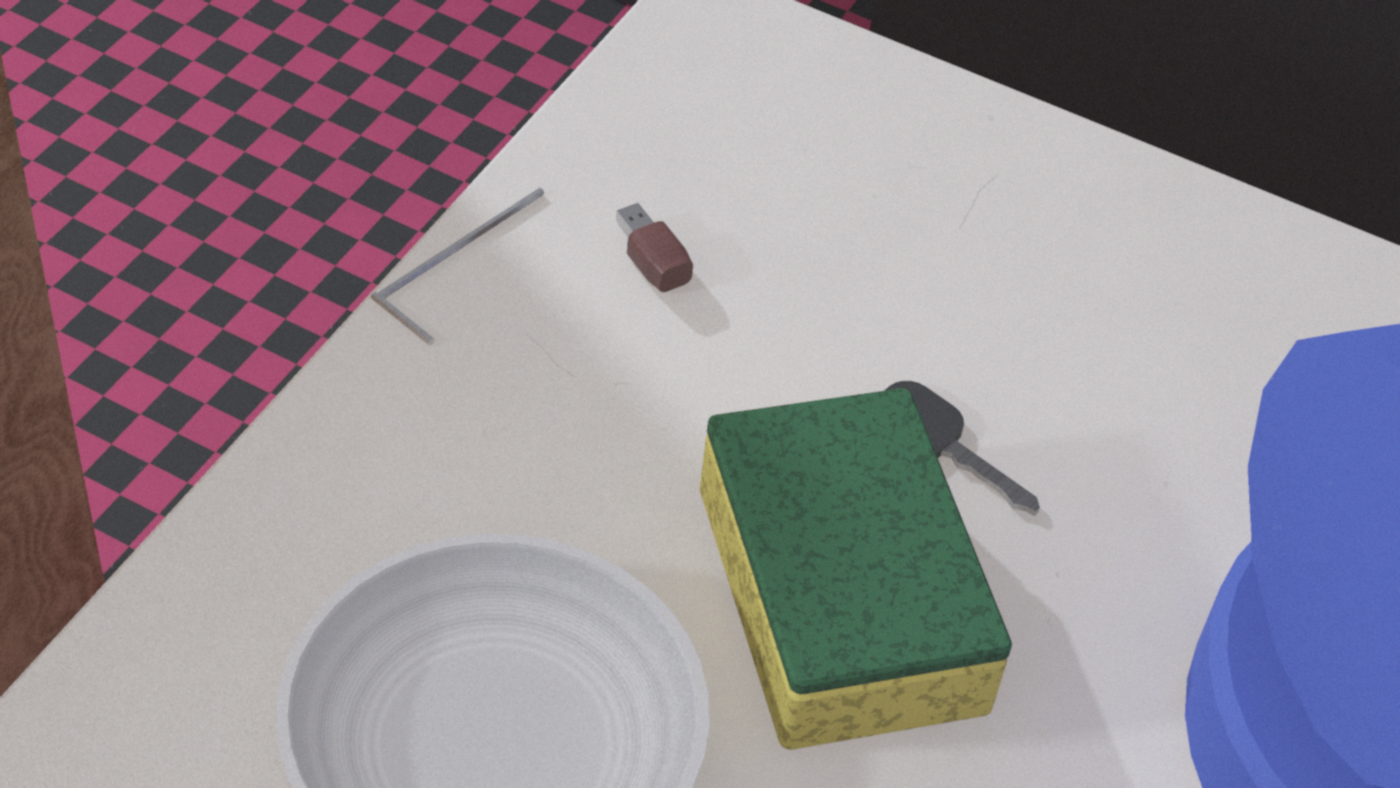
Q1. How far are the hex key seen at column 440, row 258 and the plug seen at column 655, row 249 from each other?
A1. Around 0.07 m.

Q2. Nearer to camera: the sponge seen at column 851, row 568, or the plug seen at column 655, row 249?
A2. The sponge.

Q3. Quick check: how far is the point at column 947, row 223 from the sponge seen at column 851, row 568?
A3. Around 0.18 m.

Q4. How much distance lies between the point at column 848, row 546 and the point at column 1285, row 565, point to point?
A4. Around 0.12 m.

